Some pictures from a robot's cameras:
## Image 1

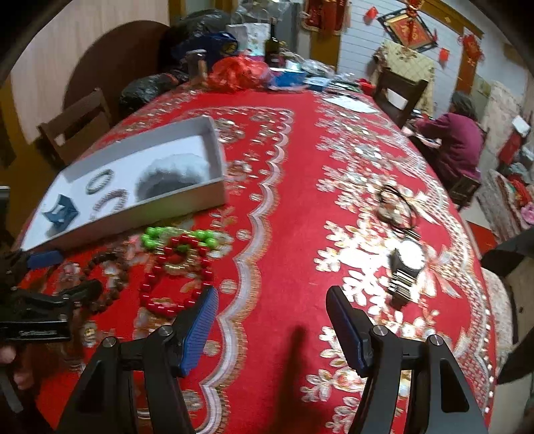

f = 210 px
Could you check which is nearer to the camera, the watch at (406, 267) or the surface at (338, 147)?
The watch at (406, 267).
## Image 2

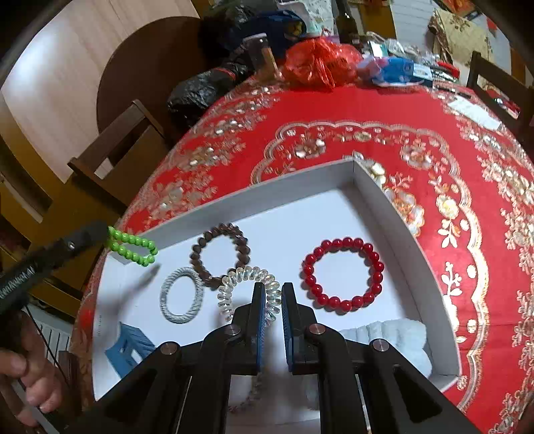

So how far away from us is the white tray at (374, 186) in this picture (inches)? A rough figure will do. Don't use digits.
Six inches.
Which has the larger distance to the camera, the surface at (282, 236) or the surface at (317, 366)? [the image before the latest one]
The surface at (282, 236).
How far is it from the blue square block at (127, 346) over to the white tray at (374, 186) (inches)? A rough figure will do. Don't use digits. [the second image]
Eleven inches.
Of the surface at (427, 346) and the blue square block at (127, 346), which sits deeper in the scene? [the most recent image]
The blue square block at (127, 346).
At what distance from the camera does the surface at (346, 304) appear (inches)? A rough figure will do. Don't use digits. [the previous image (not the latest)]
Four inches.
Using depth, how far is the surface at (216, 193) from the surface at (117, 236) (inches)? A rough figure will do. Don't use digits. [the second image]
Six inches.
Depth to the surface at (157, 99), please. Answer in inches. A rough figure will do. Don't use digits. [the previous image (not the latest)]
Twenty-three inches.
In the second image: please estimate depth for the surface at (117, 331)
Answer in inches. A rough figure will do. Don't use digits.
Eight inches.
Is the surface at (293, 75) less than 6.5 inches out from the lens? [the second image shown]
No.
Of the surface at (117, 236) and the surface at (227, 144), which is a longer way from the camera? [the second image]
The surface at (227, 144).
